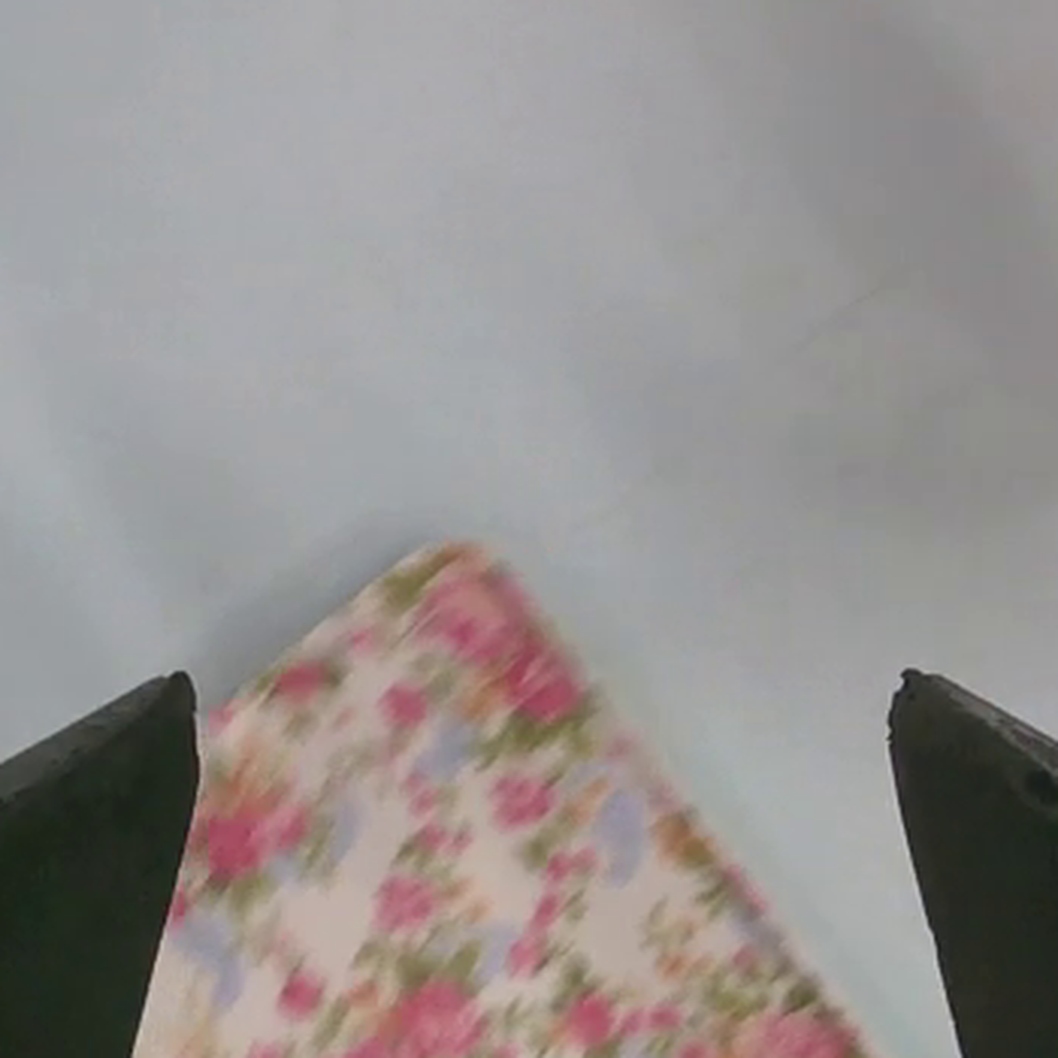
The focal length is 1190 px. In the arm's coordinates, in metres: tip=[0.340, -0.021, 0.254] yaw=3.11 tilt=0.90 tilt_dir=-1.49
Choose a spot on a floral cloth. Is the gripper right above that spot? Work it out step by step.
Floral cloth: pixel (476, 999)
Where the gripper would land: (663, 625)
Gap right in the picture ≈ -0.064 m
Gap up in the picture ≈ -0.125 m
Picture right, in the arm's axes = (cos(yaw), sin(yaw)) = (cos(3.11), sin(3.11)) = (-1.000, 0.032)
Picture up, in the arm's axes = (-sin(yaw), cos(yaw)) = (-0.032, -1.000)
Move = gap right × picture right + gap up × picture up = -0.064 × (-1.000, 0.032) + (-0.125) × (-0.032, -1.000) = (0.068, 0.123) m
Goal = tip + move = (0.340, -0.021) + (0.068, 0.123) = (0.408, 0.102) m
Length of the move = √(0.068² + 0.123²) = 0.141 m
Lined up (within 0.02 m)? 0.141 ≥ 0.02, so no
